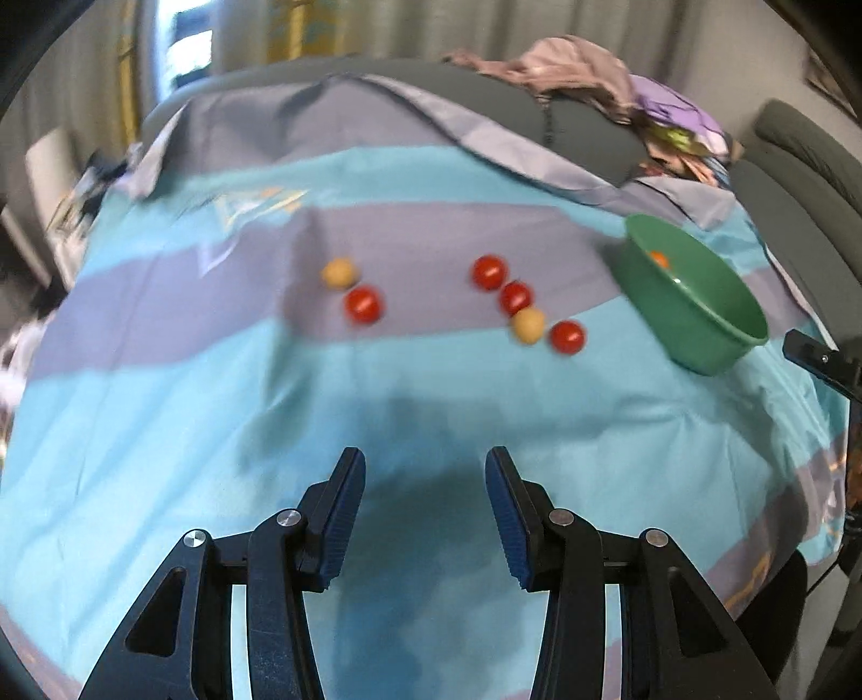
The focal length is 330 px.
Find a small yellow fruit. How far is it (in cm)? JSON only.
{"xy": [528, 324], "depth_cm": 23.6}
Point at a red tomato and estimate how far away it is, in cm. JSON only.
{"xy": [516, 295], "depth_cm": 25.4}
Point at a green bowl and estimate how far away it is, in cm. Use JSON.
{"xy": [707, 319], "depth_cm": 19.6}
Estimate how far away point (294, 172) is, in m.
0.406
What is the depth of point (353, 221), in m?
0.292
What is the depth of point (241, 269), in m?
0.250
